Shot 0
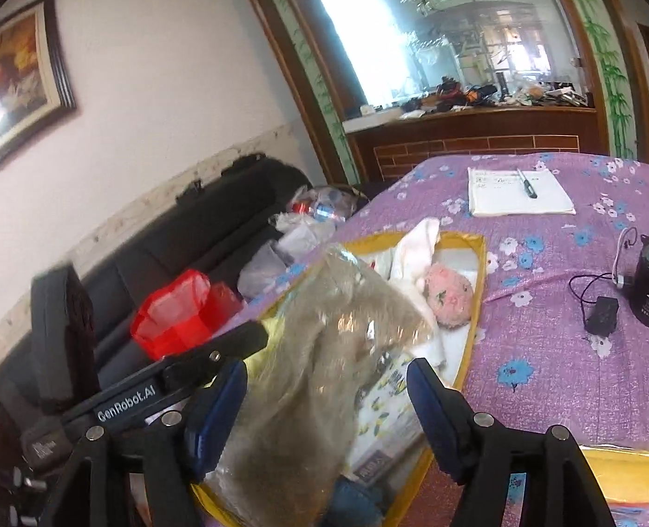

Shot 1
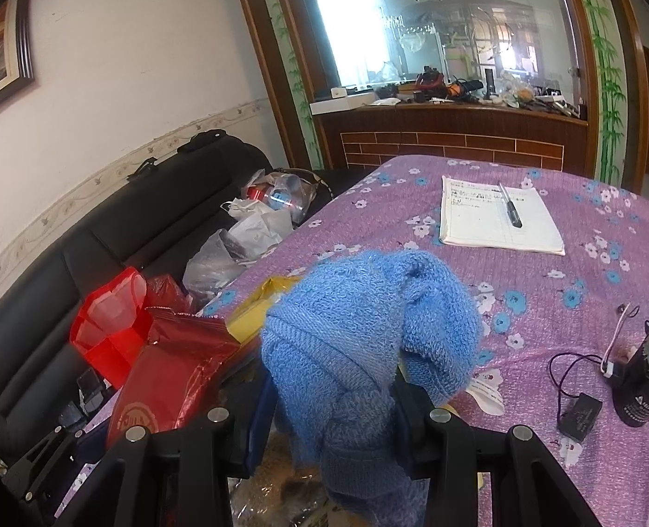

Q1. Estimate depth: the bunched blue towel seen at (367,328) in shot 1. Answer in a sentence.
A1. Seen from the camera, the bunched blue towel seen at (367,328) in shot 1 lies at a depth of 0.089 m.

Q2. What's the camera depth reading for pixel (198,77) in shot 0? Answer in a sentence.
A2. Pixel (198,77) in shot 0 is at a depth of 1.213 m.

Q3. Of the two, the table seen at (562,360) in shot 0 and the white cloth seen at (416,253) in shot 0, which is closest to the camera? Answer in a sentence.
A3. From the camera's viewpoint, the closer of the table seen at (562,360) in shot 0 and the white cloth seen at (416,253) in shot 0 is the table.

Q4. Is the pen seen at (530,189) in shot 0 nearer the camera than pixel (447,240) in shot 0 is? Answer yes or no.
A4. no

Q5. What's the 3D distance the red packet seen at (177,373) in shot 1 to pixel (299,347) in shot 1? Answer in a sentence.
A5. The segment joining the red packet seen at (177,373) in shot 1 and pixel (299,347) in shot 1 has a length of 0.087 m.

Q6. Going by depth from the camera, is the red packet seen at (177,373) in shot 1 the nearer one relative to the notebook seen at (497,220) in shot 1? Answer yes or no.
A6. yes

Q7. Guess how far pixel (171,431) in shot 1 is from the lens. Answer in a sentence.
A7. The depth of pixel (171,431) in shot 1 is 0.067 m.

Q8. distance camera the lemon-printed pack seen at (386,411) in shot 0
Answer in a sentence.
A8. The camera depth at the lemon-printed pack seen at (386,411) in shot 0 is 0.128 m.

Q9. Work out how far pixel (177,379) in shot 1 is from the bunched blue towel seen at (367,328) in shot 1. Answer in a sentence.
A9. Measured in 3D, the distance from pixel (177,379) in shot 1 to the bunched blue towel seen at (367,328) in shot 1 is 0.106 m.

